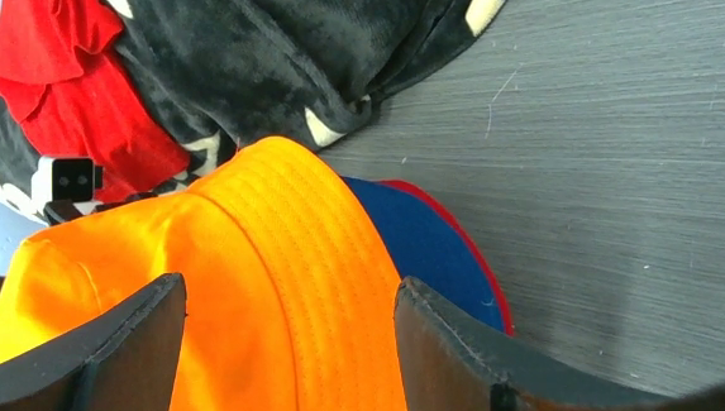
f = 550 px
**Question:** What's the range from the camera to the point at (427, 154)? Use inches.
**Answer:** 19.0 in

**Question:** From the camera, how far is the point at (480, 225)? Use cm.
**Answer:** 43.0 cm

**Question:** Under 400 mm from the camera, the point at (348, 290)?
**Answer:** Yep

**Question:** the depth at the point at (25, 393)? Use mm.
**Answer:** 63 mm

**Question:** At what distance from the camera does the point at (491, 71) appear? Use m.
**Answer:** 0.461 m

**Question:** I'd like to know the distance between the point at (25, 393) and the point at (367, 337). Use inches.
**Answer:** 6.7 in

